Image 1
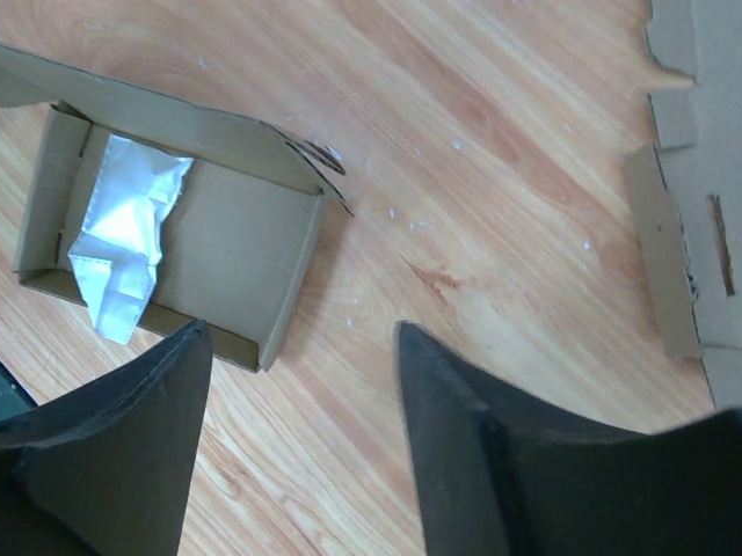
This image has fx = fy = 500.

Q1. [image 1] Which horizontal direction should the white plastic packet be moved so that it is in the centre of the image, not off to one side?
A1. right

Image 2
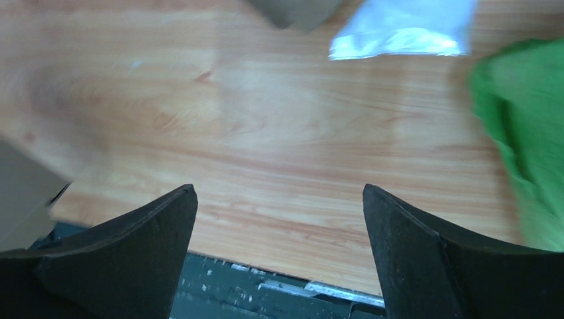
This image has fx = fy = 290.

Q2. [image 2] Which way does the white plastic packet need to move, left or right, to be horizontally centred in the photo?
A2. left

